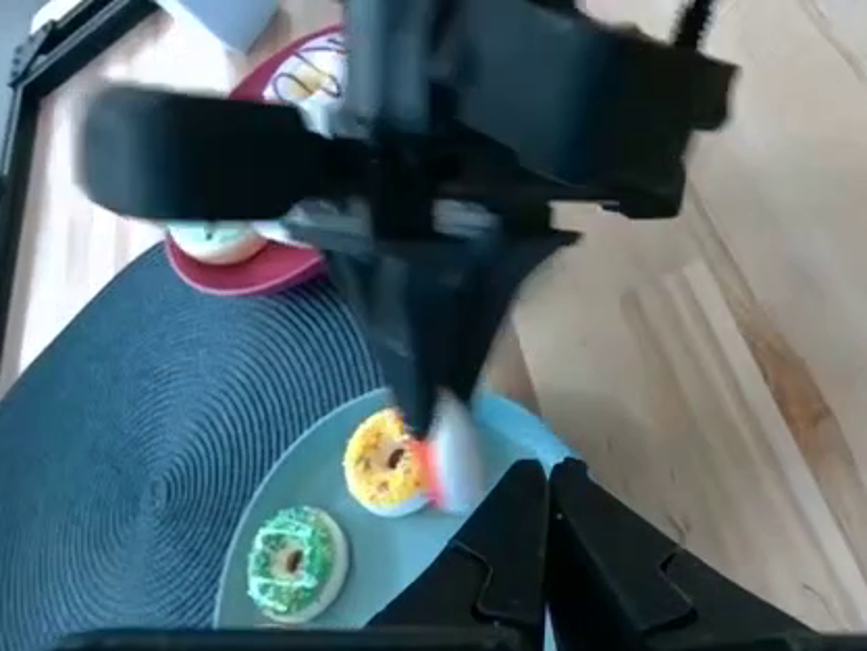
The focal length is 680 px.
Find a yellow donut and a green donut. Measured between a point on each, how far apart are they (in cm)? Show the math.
Yellow donut: pixel (383, 475), depth ≈ 29.1 cm
Green donut: pixel (300, 548), depth ≈ 29.8 cm
Offset in the image plane ≈ 5.1 cm
Depth offset = 29.8 − 29.1 = 0.7 cm
Total distance = √(offset in the image plane² + depth offset²) = √(5.1² + 0.7²) = 5.1 cm
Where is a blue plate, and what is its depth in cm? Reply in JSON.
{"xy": [396, 543], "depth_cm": 29.6}
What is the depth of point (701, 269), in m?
0.28
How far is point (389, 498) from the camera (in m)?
0.28
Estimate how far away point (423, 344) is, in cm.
21.4
